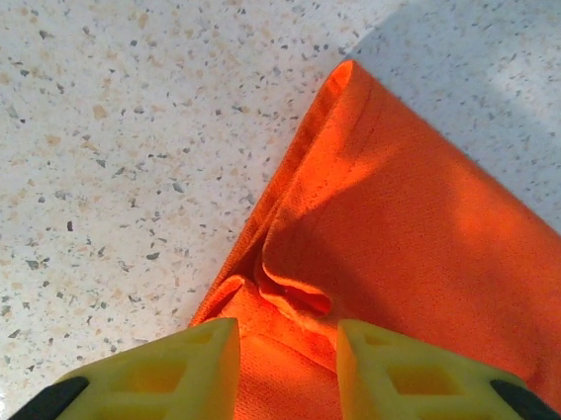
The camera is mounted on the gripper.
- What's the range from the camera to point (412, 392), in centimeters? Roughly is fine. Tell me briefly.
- The depth is 7 cm.
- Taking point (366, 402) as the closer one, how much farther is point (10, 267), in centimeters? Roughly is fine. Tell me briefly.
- By about 6 cm.
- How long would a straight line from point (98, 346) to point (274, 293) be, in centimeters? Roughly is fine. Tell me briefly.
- Around 6 cm.
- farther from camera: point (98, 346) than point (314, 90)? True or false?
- False
